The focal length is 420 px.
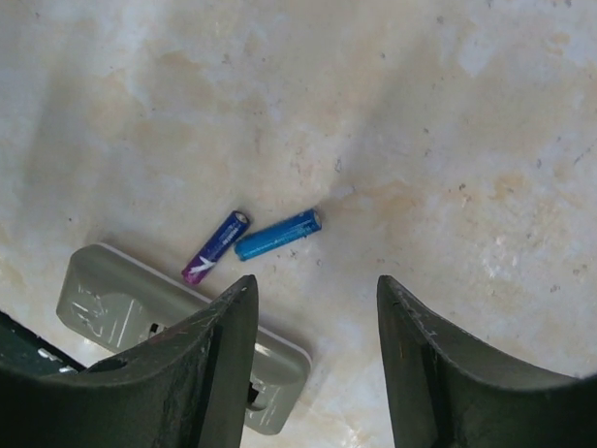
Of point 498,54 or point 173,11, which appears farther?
point 173,11

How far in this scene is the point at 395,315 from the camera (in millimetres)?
109

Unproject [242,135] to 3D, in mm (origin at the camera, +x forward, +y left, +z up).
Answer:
(195, 25, 41)

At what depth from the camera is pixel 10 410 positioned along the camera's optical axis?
0.123 feet

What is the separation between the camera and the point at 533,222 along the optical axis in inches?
6.72

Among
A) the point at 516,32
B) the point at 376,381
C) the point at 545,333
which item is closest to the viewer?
the point at 516,32

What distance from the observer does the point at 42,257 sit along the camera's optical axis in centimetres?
23.9

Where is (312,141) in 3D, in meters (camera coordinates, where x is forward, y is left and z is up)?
(0.187, -0.007, 0.037)

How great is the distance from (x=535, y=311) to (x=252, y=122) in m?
0.153

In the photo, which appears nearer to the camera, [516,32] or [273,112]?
[516,32]

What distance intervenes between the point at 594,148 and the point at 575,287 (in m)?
0.059

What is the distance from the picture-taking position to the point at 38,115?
0.219m

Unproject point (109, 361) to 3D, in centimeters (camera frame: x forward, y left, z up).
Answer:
(7.9, 3.4, -2.5)

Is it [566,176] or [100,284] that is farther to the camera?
[100,284]

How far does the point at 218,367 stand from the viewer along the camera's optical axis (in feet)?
0.302

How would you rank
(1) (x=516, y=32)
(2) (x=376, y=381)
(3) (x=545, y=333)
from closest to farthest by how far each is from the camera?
1. (1) (x=516, y=32)
2. (3) (x=545, y=333)
3. (2) (x=376, y=381)

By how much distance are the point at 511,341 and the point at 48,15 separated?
0.867ft

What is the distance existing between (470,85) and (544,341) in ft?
0.386

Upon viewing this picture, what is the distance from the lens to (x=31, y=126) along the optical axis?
0.727ft

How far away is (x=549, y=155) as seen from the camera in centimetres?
16.4

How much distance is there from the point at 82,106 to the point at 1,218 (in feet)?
0.276

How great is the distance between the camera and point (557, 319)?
0.177 meters
